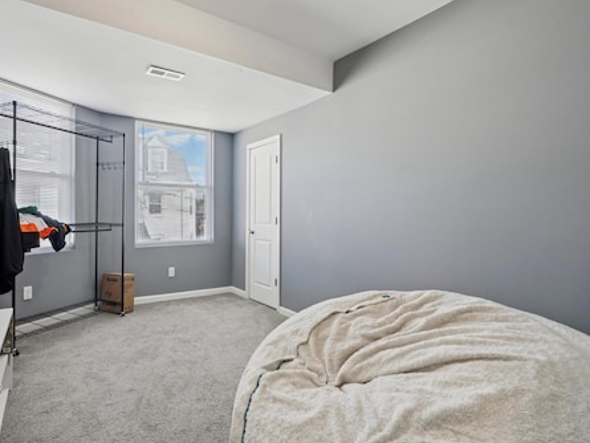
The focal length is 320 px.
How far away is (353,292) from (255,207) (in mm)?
1901

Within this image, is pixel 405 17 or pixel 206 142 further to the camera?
pixel 206 142

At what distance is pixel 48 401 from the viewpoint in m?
1.83

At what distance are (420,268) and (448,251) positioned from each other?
0.81ft

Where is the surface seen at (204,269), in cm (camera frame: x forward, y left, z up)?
(456, 137, -71)

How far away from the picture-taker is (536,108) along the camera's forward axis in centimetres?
204

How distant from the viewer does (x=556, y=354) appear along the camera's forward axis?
129cm

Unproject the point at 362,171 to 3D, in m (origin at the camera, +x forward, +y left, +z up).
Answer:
(3.01, -0.58, 0.45)

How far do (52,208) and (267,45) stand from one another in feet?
9.16

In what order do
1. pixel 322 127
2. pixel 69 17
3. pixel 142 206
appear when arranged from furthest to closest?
pixel 142 206
pixel 322 127
pixel 69 17

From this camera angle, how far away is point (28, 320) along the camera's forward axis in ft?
9.29

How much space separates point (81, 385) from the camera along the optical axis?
6.68 ft

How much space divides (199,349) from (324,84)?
9.02 ft

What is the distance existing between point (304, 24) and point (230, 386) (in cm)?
282

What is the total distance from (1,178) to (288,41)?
8.52 ft

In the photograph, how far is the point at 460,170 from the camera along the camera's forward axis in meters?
2.37

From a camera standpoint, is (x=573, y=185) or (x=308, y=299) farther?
(x=308, y=299)

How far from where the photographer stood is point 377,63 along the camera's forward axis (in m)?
2.85

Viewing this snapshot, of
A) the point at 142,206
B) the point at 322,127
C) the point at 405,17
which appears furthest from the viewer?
the point at 142,206

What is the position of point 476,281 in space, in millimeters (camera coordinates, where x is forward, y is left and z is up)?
(2296, -1162, -395)

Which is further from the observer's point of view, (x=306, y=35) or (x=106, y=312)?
(x=106, y=312)

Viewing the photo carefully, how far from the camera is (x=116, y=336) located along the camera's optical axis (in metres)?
2.88

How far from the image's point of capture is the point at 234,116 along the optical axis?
3.92 metres
